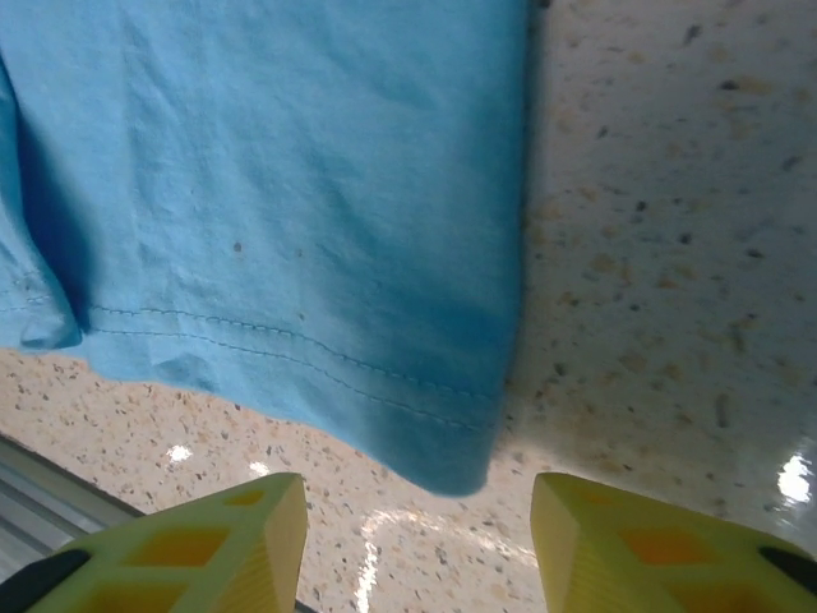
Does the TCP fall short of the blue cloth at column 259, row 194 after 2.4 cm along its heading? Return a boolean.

true

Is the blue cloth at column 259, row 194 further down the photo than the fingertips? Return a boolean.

false

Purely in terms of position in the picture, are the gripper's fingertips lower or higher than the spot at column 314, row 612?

higher

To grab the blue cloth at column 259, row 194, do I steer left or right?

left

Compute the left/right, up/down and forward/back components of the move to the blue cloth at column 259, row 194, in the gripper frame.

left by 3.5 cm; up by 4.7 cm; forward by 4.2 cm

